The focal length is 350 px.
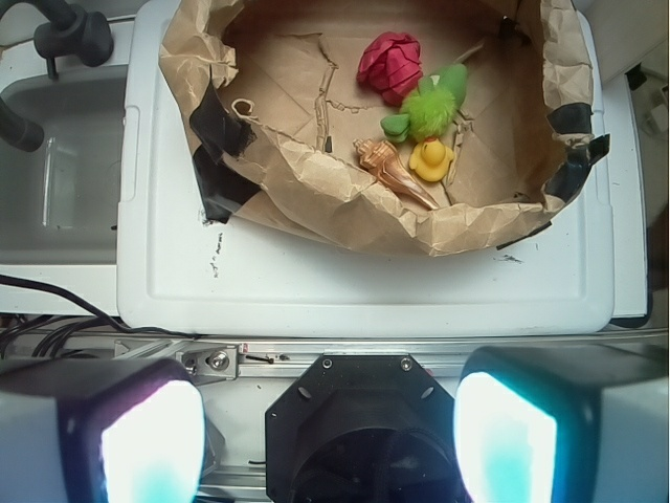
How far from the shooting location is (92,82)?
0.31 meters

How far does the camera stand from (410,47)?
0.25 metres

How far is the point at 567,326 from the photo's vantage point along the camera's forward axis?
0.28 meters

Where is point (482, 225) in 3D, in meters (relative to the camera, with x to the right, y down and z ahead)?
(0.092, -0.017, 0.192)

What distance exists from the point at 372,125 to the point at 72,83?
28.8cm

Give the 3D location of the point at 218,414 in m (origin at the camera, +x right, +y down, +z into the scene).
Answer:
(-0.082, 0.130, 0.279)

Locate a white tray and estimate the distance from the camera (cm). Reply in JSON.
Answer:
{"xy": [365, 282], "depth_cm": 28.2}

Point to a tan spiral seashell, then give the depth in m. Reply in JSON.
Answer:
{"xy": [392, 169], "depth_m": 0.270}

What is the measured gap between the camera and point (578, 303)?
27.7 cm

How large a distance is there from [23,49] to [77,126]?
0.12 metres

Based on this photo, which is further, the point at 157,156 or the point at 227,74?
the point at 157,156

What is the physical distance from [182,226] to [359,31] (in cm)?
22.6

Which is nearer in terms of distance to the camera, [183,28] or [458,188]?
[183,28]

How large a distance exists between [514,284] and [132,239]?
1.051 feet

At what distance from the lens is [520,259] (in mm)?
280

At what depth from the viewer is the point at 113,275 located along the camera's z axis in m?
0.29

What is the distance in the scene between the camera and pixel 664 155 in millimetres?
283

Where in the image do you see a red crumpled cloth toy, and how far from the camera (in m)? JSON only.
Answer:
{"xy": [389, 59], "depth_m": 0.251}

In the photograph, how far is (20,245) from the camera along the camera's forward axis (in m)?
0.30

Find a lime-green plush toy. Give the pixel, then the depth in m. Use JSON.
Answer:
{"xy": [431, 105], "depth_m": 0.251}

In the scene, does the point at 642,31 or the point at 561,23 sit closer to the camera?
the point at 561,23

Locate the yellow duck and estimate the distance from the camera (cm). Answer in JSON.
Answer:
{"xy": [429, 160], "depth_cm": 26.8}

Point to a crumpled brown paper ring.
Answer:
[314, 178]
